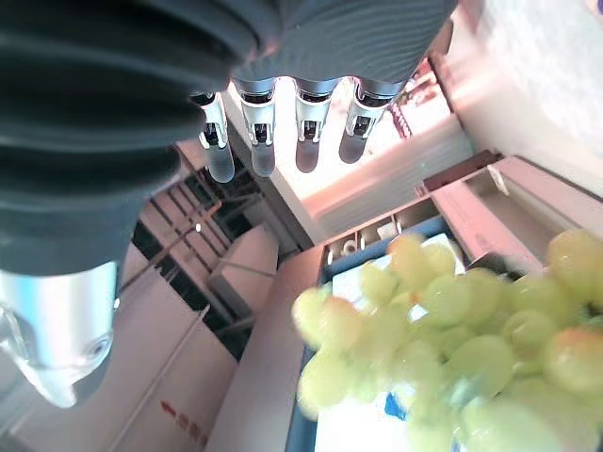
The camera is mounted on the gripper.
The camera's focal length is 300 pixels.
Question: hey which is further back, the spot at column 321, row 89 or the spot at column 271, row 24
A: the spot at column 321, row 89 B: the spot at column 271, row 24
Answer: A: the spot at column 321, row 89

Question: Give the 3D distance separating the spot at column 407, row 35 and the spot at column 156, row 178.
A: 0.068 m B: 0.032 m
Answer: A: 0.068 m

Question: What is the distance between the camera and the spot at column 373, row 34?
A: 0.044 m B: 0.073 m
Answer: B: 0.073 m

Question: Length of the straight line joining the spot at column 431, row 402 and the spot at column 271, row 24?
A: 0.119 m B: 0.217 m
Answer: A: 0.119 m

